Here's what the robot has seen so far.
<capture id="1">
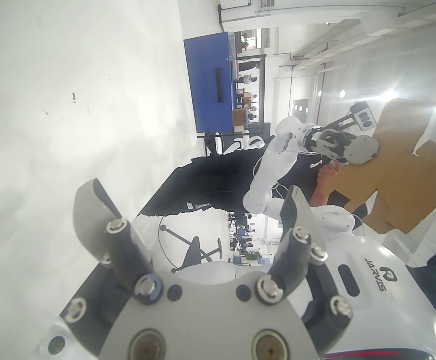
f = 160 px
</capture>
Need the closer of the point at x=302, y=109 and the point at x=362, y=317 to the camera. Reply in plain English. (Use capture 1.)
Out of the point at x=302, y=109 and the point at x=362, y=317, closest to the camera is the point at x=362, y=317.
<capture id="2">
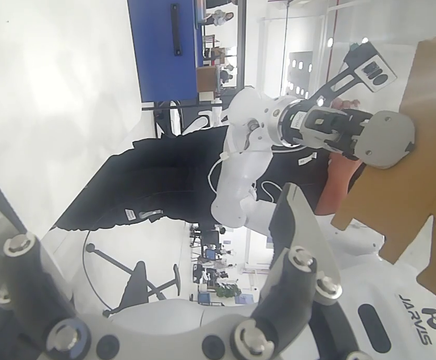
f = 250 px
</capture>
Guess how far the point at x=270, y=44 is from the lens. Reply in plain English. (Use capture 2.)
The point at x=270, y=44 lies at roughly 694.5 cm from the camera.
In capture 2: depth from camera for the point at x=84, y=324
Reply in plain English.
As far as I can tell, the point at x=84, y=324 is 5.5 cm from the camera.
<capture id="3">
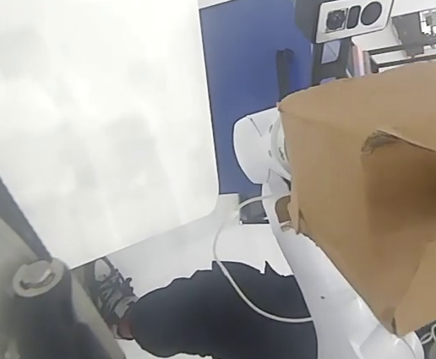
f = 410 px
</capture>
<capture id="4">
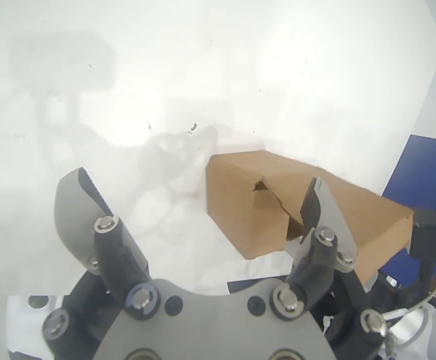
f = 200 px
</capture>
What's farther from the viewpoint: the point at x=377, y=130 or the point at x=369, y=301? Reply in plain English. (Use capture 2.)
Depth comparison of the point at x=377, y=130 and the point at x=369, y=301: the farther is the point at x=369, y=301.
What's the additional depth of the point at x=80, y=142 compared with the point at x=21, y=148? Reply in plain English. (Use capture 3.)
The depth offset of the point at x=80, y=142 relative to the point at x=21, y=148 is 6.1 cm.
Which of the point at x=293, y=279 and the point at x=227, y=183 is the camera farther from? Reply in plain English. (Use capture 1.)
From the camera's viewpoint, the farther of the point at x=293, y=279 and the point at x=227, y=183 is the point at x=227, y=183.
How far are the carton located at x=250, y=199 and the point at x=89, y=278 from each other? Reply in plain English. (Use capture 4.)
From the carton located at x=250, y=199 to the point at x=89, y=278 it is 11.7 cm.
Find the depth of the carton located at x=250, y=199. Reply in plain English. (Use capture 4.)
The estimated depth of the carton located at x=250, y=199 from the camera is 16.1 cm.
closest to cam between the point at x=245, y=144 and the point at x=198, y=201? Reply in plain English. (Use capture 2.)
Comparing how far the point at x=245, y=144 and the point at x=198, y=201 are from the camera, the nearer is the point at x=245, y=144.
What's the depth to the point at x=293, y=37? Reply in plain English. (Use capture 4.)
Measured from the camera, the point at x=293, y=37 is 21.4 cm away.
